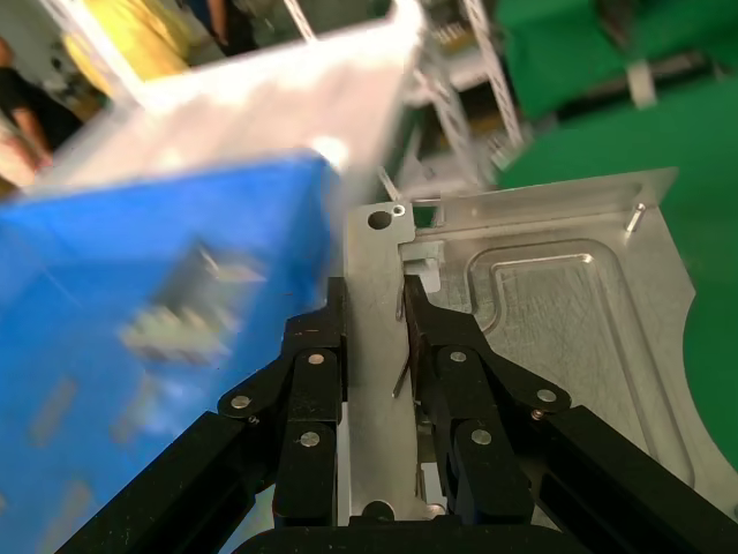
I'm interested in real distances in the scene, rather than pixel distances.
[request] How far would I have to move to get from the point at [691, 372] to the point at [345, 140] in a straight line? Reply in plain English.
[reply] Taking depth into account, the point at [691, 372] and the point at [345, 140] are 14.9 inches apart.
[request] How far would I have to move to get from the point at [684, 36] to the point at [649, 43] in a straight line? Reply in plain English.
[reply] Taking depth into account, the point at [684, 36] and the point at [649, 43] are 2.8 inches apart.
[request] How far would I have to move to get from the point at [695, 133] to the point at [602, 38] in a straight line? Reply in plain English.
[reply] Taking depth into account, the point at [695, 133] and the point at [602, 38] are 28.7 inches apart.
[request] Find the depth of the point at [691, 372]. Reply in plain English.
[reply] The camera is separated from the point at [691, 372] by 17.6 inches.
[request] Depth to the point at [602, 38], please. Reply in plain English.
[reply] The estimated depth of the point at [602, 38] from the camera is 49.2 inches.
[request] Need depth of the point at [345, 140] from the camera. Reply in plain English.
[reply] The point at [345, 140] appears at a camera distance of 19.7 inches.
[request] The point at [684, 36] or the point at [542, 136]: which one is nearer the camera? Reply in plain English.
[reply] Of the point at [684, 36] and the point at [542, 136], the shallower in depth is the point at [542, 136].
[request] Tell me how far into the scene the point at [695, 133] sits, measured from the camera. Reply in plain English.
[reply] The depth of the point at [695, 133] is 25.8 inches.
